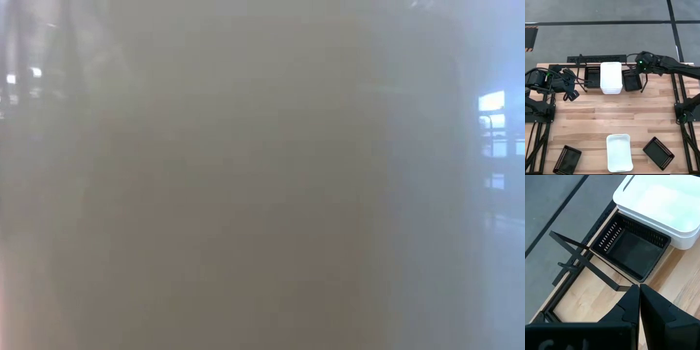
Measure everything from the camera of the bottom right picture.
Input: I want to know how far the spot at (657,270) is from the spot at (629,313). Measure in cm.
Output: 37.1 cm.
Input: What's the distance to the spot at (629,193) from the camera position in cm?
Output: 40.3 cm.
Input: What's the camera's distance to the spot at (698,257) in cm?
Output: 38.8 cm.
